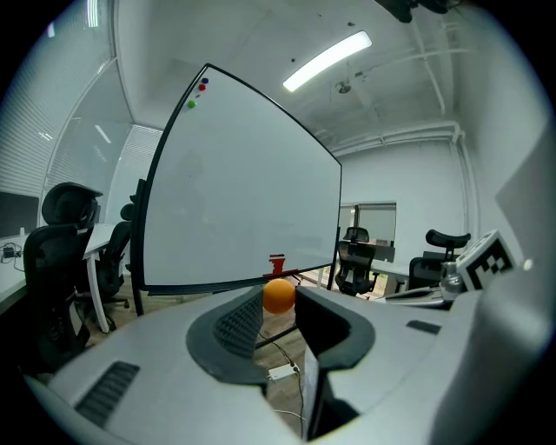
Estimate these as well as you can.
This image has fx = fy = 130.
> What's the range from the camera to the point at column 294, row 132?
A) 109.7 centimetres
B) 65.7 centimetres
B)
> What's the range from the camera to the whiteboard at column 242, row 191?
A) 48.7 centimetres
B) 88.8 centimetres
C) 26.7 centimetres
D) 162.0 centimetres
A)
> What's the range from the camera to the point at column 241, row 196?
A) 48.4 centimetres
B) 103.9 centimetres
A)
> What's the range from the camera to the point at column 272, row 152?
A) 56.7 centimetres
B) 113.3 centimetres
A)
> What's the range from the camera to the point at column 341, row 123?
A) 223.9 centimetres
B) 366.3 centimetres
A)
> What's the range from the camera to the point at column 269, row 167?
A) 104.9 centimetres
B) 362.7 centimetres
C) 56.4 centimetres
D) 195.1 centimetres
C)
